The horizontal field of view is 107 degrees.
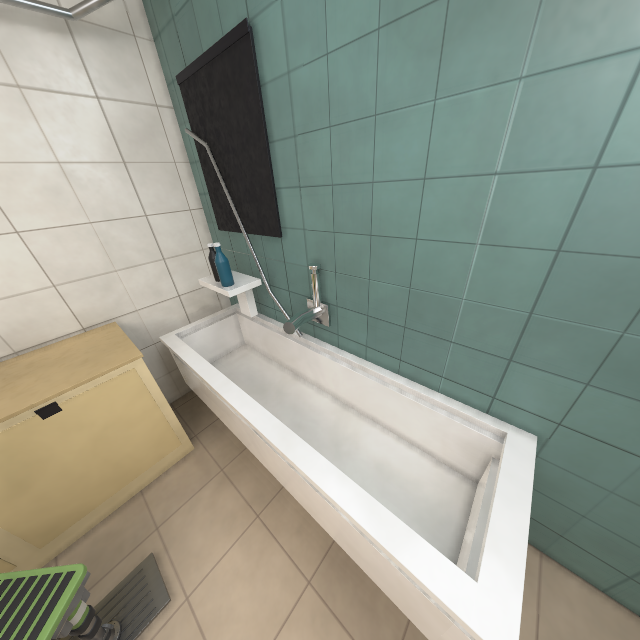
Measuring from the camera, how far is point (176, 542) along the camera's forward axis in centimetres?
126.4

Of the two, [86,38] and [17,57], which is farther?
[86,38]

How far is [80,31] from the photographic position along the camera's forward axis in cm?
119.0

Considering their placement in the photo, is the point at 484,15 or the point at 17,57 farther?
the point at 17,57

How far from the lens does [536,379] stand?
835mm

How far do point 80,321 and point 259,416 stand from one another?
1.386 m

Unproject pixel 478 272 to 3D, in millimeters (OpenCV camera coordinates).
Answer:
(548, -164, 812)

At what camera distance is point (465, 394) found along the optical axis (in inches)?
41.08

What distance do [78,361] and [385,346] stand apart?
5.364 feet

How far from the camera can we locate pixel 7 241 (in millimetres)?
1204

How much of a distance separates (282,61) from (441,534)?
2.032 meters

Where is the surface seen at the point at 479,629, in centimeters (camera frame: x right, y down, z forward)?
(36.9, 71.6, 54.3)

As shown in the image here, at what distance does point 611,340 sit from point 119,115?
2.467 metres

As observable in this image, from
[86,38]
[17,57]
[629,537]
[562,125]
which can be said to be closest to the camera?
[562,125]

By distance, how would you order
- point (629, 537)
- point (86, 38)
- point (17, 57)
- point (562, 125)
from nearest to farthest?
point (562, 125) → point (629, 537) → point (17, 57) → point (86, 38)

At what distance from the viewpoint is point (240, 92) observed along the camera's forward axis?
3.660ft

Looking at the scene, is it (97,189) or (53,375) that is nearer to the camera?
(53,375)

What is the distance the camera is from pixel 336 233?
1127 mm

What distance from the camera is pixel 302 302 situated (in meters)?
1.529

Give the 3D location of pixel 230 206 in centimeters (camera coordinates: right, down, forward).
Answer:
(-59.5, -75.4, 156.0)

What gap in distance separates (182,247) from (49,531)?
5.833 ft

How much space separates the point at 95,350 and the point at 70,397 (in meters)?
0.314

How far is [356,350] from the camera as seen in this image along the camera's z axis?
1.387m
